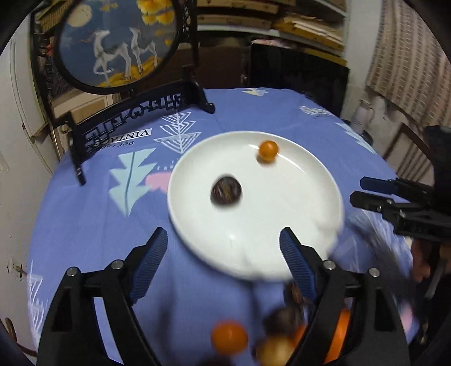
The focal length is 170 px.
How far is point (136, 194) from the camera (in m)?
0.255
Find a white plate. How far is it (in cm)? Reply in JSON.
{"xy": [293, 192], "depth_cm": 26.2}
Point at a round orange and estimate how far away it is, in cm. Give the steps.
Pixel: (268, 150)
Opposite edges: (259, 146), (276, 155)
Apparent span = sqrt((276 - 259)**2 + (155 - 146)**2) = 19 px
Physical span ~ 3.3 cm
Distance = focal length * physical span / apparent span = 170 * 3.3 / 19 = 29.5 cm
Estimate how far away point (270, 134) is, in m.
0.312
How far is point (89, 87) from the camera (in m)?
0.233
